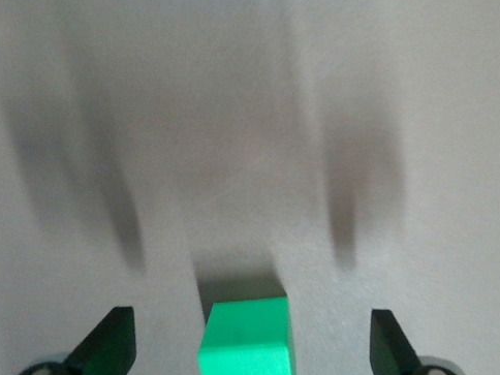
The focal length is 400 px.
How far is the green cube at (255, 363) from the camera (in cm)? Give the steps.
Physical span ≈ 3.3 cm
Edges: (199, 368), (292, 360)
Span in pixels = √((292 - 199)² + (368 - 360)²) = 93 px
Distance from the camera = focal length × physical span / span in pixels = 400 × 3.3 / 93 = 14.2 cm
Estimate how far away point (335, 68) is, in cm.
15.4
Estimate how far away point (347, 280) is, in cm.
17.4
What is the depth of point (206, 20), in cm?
15.0
